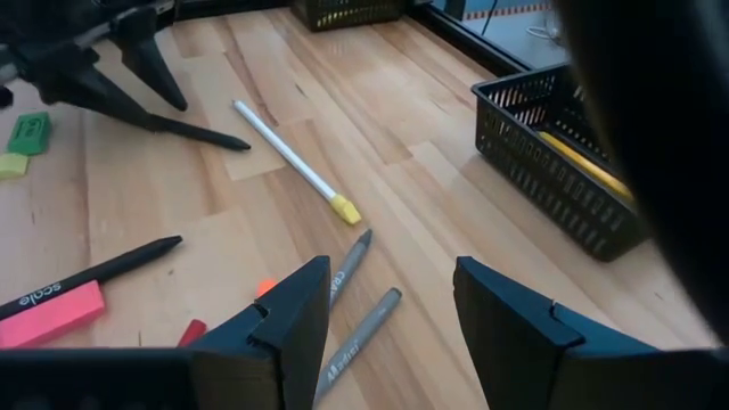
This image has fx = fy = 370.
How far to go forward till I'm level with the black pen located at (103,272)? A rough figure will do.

8 centimetres.

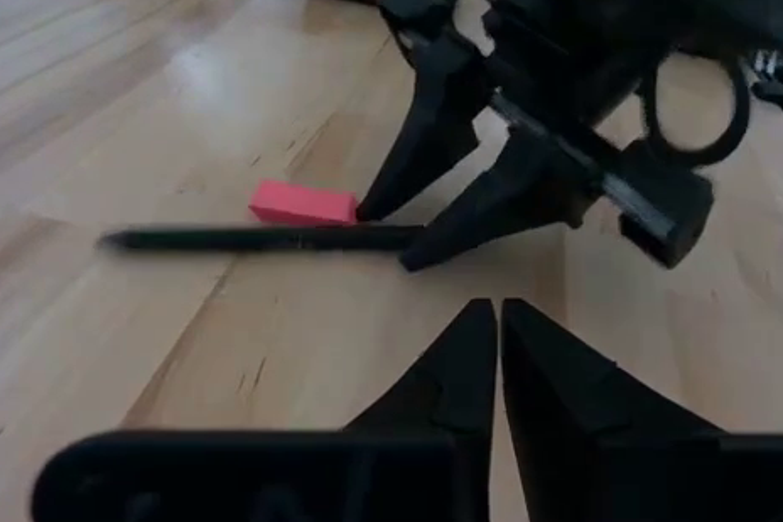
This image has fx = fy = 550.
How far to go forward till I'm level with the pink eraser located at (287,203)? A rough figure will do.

14 centimetres.

